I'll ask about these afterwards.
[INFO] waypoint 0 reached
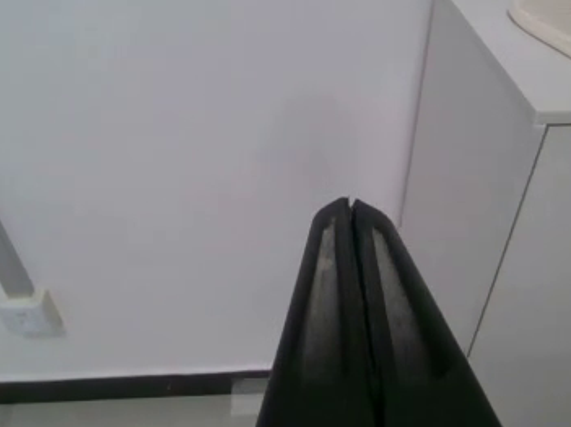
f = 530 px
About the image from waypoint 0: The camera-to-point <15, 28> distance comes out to 59.3 centimeters.
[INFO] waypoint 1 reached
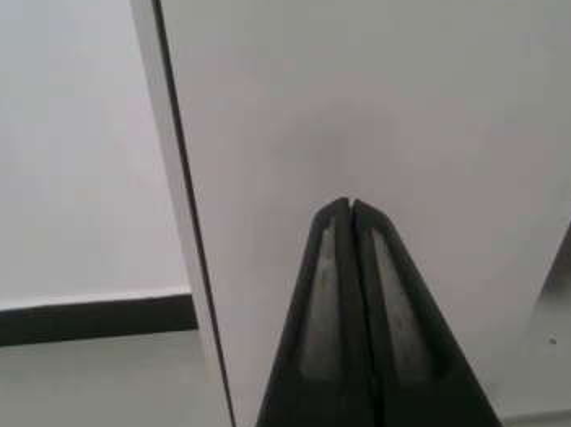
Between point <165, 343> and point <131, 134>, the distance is 33.1 centimeters.
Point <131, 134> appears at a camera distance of 59.8 centimeters.
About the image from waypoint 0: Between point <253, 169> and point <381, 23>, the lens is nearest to point <381, 23>.
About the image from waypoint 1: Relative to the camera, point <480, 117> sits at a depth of 29.3 centimeters.
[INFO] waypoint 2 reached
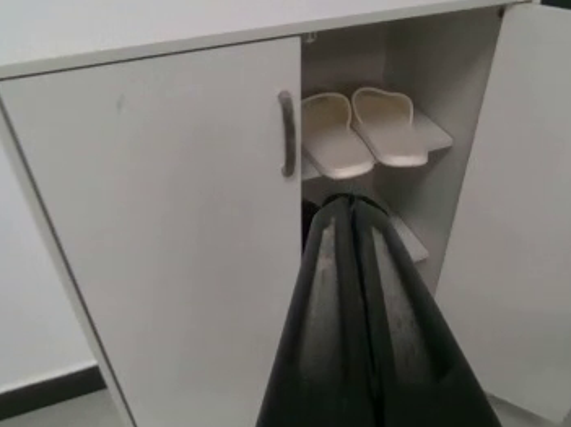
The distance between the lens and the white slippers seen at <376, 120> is 71.2 centimeters.
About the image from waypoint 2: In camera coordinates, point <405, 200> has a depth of 89.0 centimeters.
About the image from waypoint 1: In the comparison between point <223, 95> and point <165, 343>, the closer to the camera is point <223, 95>.
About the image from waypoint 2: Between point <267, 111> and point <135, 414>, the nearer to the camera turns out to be point <267, 111>.
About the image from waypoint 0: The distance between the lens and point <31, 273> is 83.0 centimeters.
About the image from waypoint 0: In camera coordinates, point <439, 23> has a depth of 55.3 centimeters.
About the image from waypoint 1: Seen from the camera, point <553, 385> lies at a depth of 55.0 centimeters.
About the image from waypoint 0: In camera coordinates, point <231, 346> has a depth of 97.0 centimeters.
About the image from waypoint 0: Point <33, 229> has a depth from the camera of 77.5 centimeters.
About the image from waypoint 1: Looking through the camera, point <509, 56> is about 27.2 centimeters away.
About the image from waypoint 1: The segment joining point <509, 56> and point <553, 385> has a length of 42.1 centimeters.
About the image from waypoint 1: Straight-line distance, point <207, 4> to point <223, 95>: 4.3 centimeters.
